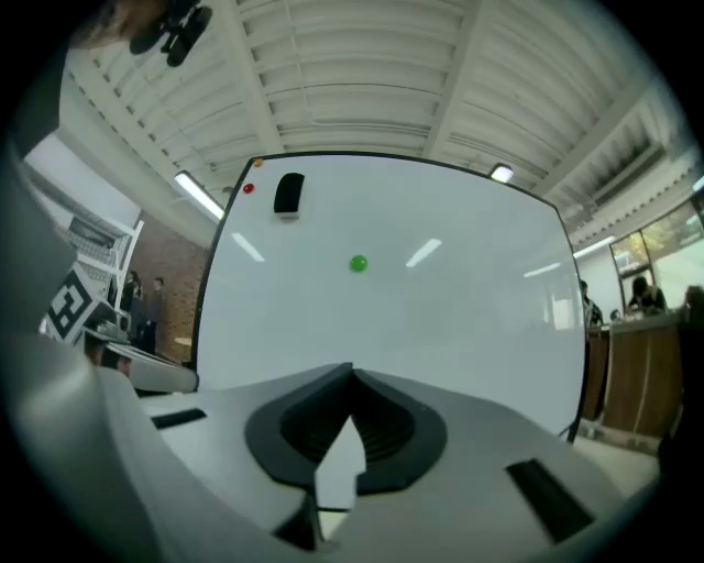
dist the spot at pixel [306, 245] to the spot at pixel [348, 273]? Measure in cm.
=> Looks like 10.1 centimeters.
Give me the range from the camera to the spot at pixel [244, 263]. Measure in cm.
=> About 30.9 centimeters.
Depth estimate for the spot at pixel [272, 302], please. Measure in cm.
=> Somewhere near 28.8 centimeters.
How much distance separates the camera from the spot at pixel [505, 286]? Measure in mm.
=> Approximately 300 millimeters.
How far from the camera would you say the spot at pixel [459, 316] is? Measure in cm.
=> 28.3 centimeters from the camera.
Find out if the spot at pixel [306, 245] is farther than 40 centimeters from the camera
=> No.
